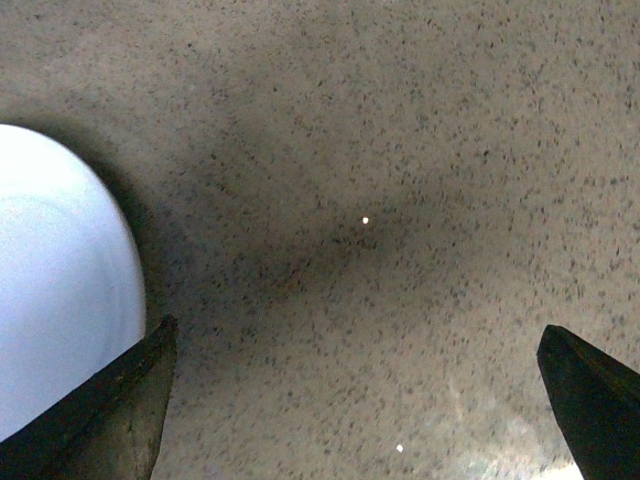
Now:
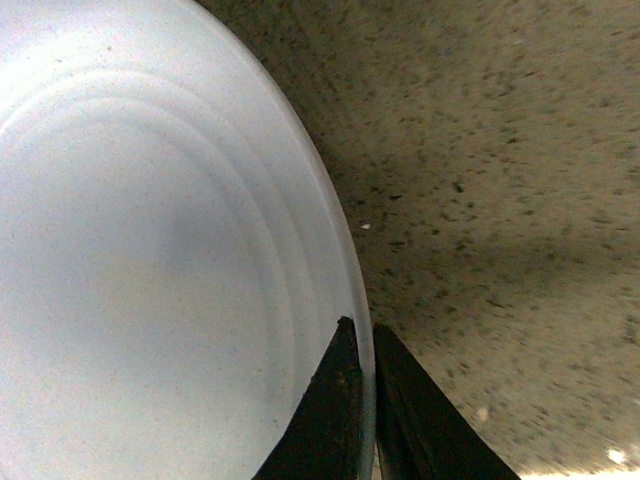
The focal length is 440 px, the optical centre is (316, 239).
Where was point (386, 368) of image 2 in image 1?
on the gripper
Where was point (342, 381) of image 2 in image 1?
on the gripper
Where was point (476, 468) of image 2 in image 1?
on the gripper
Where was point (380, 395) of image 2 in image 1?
on the gripper
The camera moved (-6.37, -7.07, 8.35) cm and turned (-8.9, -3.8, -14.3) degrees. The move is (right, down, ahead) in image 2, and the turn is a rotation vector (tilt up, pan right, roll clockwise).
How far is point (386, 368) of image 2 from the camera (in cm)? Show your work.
Same point in image 1: it moves with the camera, so can't triangulate
Depth ≈ 8.2 cm
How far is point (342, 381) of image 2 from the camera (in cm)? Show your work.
Same point in image 1: it moves with the camera, so can't triangulate
Depth ≈ 7.8 cm
